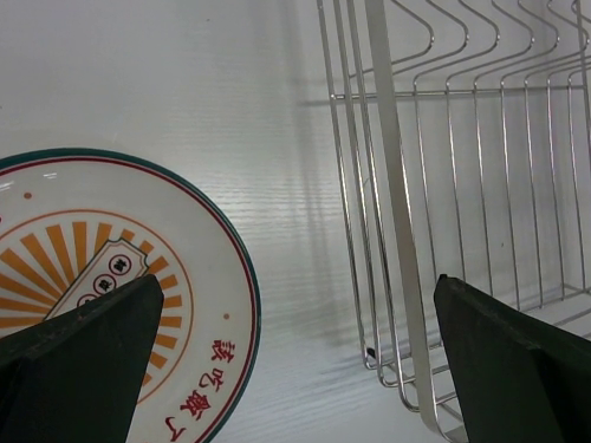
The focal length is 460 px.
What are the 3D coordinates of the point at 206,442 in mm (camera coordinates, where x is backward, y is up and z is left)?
(-282, -135, 54)

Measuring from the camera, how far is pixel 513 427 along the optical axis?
8.8 cm

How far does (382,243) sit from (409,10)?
188 mm

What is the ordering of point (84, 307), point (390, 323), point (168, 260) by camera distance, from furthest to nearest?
1. point (390, 323)
2. point (168, 260)
3. point (84, 307)

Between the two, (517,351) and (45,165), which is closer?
(517,351)

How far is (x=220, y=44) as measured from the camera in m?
0.305

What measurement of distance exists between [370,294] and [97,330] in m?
0.269

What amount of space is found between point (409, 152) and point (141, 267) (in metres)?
0.219

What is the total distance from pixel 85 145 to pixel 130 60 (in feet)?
0.191

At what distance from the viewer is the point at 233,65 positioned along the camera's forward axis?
309mm

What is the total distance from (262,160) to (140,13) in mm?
116

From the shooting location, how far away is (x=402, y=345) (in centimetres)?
36.8

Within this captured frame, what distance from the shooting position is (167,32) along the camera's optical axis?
0.957ft

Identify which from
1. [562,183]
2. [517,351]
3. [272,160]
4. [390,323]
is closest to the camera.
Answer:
[517,351]

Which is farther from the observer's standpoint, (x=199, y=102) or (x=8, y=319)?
(x=199, y=102)

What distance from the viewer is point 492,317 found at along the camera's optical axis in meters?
0.100

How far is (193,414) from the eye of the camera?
287 millimetres

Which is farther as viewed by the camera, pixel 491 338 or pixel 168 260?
pixel 168 260

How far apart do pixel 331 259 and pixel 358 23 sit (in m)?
0.178

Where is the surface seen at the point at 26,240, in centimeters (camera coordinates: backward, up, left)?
(-25.6, -1.0, 14.6)

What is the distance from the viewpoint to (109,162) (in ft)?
0.861

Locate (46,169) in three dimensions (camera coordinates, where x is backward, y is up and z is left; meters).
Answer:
(-0.252, 0.028, 0.132)

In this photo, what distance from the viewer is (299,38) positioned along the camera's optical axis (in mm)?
328
